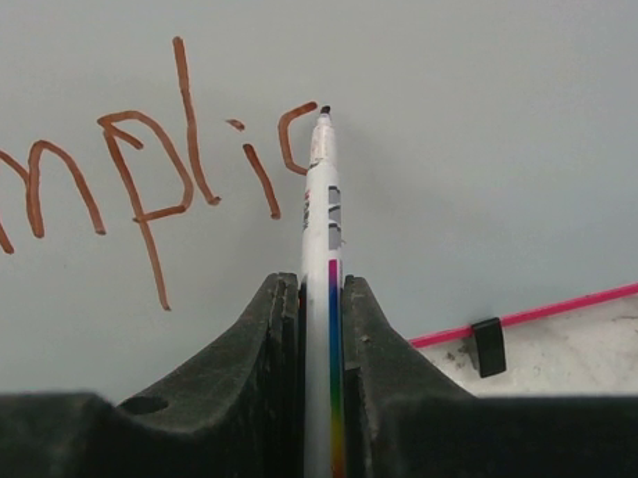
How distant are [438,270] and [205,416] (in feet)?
0.635

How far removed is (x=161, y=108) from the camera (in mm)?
204

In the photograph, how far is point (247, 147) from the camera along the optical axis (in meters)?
0.215

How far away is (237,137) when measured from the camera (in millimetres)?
213

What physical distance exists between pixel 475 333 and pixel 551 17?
0.451 ft

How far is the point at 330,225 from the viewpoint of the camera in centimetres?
15.5

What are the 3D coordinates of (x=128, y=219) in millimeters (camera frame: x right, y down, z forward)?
(-70, -7, 226)

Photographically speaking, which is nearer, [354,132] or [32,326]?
[354,132]

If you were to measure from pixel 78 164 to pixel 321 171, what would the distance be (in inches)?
3.75

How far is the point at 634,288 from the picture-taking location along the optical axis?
27.0 centimetres

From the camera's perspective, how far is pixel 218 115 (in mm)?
208

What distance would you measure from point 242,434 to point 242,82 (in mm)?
156

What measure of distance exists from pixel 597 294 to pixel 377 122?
137 millimetres

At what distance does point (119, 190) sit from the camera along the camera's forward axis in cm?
22.0

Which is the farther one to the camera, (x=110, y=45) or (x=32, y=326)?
(x=32, y=326)

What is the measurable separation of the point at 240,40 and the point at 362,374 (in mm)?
141

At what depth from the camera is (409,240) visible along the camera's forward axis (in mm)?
243

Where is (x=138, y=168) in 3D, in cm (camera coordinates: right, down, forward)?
(-6.4, -2.5, 21.5)

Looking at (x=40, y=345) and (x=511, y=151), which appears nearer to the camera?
(x=511, y=151)

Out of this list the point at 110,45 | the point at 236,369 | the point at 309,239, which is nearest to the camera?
the point at 236,369

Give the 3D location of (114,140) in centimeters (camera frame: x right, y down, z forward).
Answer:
(-7.0, -3.4, 20.9)

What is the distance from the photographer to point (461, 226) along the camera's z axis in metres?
0.242

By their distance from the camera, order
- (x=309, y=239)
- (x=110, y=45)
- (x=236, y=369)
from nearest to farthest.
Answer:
(x=236, y=369)
(x=309, y=239)
(x=110, y=45)
